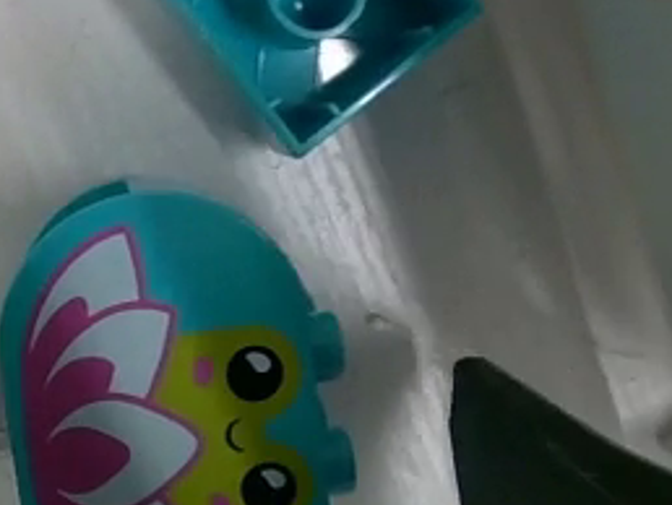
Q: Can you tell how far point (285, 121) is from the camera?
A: about 14 cm
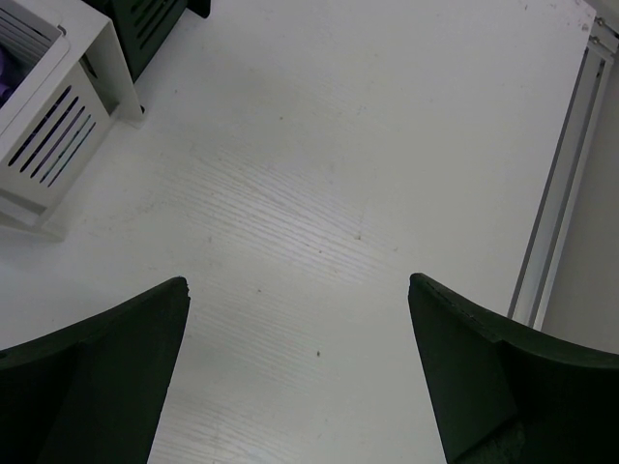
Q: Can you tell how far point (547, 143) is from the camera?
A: about 42 cm
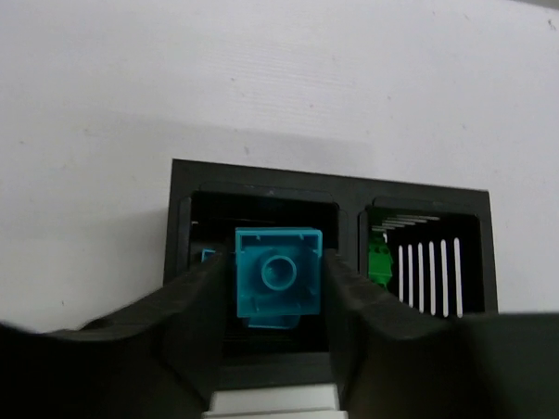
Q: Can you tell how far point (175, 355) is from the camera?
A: about 8 cm
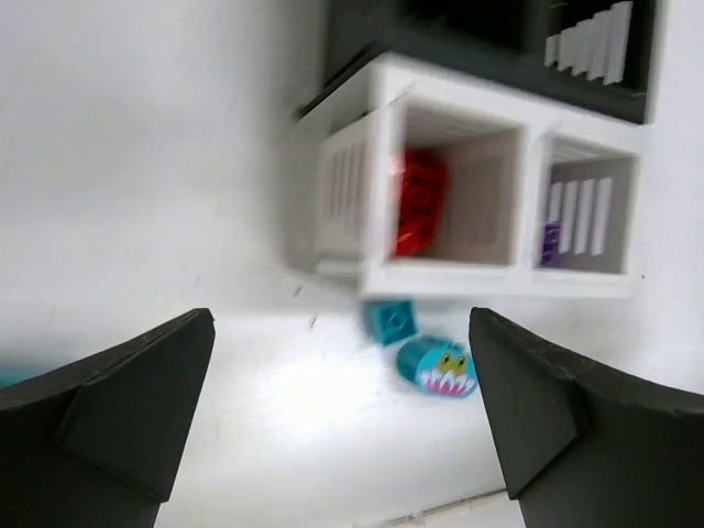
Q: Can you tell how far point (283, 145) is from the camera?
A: about 30 cm
